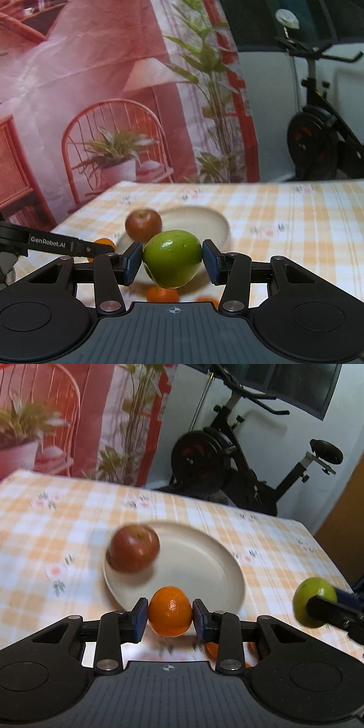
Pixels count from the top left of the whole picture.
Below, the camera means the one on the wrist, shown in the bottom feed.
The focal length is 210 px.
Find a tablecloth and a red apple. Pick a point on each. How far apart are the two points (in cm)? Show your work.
Tablecloth: pixel (19, 532), depth ≈ 27.5 cm
Red apple: pixel (134, 552), depth ≈ 24.2 cm
Difference in the image plane ≈ 20.4 cm
Depth difference = 27.5 - 24.2 = 3.3 cm
Total distance = √(difference in the image plane² + depth difference²) = √(20.4² + 3.3²) = 20.7 cm
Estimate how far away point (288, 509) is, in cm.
129.4
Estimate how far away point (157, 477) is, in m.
1.593
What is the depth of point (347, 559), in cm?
66.8
